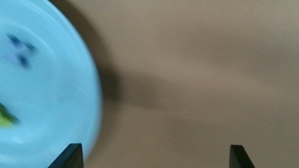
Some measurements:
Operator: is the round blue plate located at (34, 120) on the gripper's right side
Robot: no
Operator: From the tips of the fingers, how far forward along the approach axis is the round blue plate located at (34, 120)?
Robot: About 2.9 inches along the axis.
